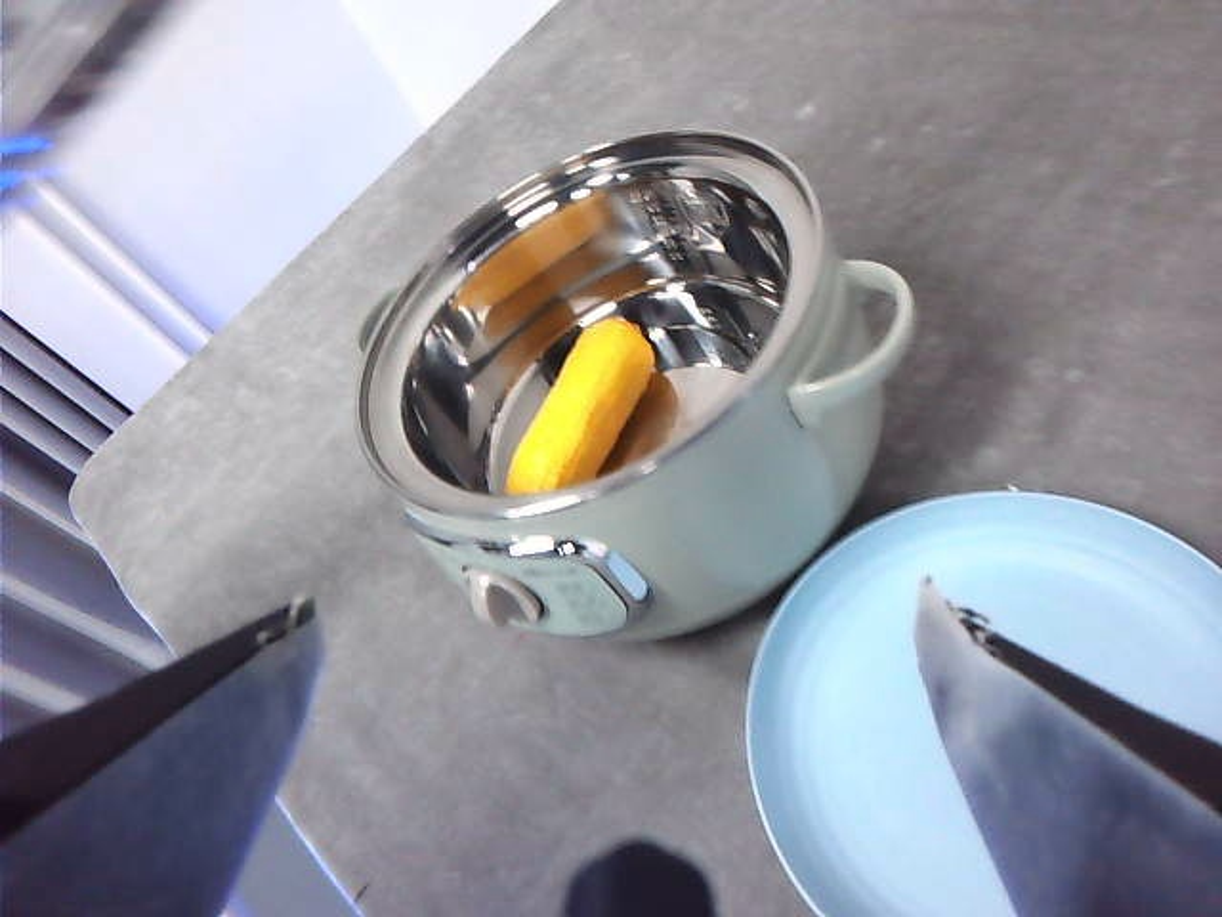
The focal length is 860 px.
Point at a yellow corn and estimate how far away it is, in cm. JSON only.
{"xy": [569, 438], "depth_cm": 42.4}
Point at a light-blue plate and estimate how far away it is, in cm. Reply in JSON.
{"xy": [1079, 581], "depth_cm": 36.2}
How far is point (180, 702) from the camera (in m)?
0.093
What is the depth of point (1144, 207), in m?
0.469
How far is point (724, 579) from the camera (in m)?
0.375
